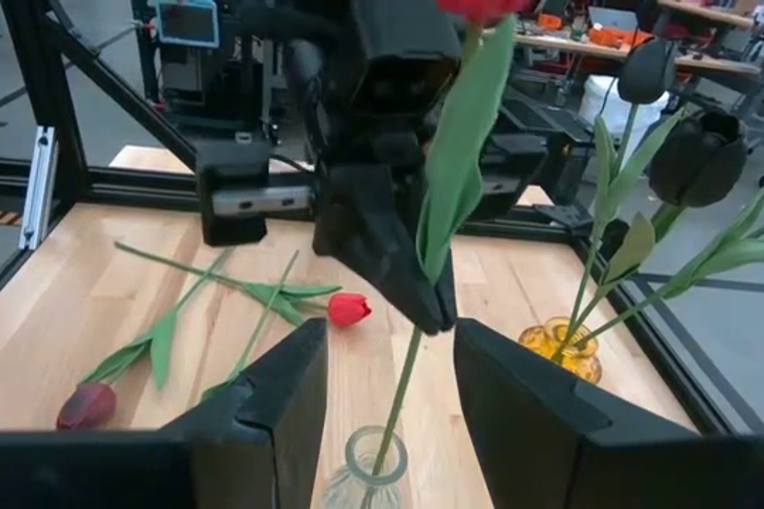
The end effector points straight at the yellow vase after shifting 6.3 inches right and 6.2 inches down.
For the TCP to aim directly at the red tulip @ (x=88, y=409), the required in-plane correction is 8.6 inches left and 7.3 inches down.
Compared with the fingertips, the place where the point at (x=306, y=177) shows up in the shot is higher.
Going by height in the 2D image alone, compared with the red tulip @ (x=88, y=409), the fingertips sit higher.
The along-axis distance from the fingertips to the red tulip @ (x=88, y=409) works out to 7.7 inches.
